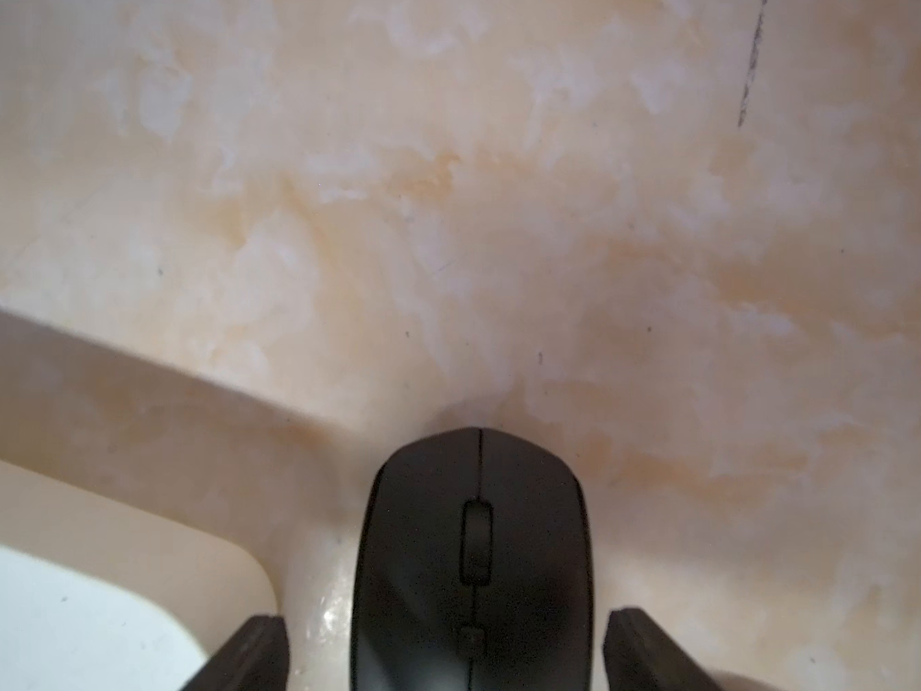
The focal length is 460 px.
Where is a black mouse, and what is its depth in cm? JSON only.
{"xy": [470, 635], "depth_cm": 9.6}
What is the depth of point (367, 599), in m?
0.102
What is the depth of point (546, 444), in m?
0.129
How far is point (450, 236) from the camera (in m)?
0.125
